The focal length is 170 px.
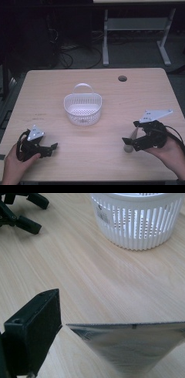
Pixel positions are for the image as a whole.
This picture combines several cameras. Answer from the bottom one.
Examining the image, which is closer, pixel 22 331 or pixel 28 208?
pixel 22 331

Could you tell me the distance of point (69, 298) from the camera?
0.26 metres

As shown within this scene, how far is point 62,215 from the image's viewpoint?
0.37m

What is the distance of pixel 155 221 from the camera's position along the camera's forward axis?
0.23m

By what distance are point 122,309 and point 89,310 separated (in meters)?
0.05

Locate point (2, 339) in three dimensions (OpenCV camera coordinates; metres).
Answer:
(-0.033, 0.020, 0.065)

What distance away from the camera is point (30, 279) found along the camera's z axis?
28.6cm

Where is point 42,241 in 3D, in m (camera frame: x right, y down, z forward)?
(-0.096, -0.084, 0.332)

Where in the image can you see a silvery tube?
(134,344)

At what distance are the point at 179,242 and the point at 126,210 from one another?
122mm

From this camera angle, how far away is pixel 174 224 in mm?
255

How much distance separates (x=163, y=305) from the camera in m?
0.22

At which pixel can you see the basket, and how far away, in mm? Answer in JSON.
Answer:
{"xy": [138, 219], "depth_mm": 223}

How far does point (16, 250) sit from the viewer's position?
1.080ft

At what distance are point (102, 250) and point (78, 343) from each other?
0.16m

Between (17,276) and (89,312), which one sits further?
(17,276)

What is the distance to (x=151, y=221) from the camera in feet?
0.74

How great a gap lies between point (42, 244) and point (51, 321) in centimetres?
26.9

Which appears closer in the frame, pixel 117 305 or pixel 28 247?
pixel 117 305
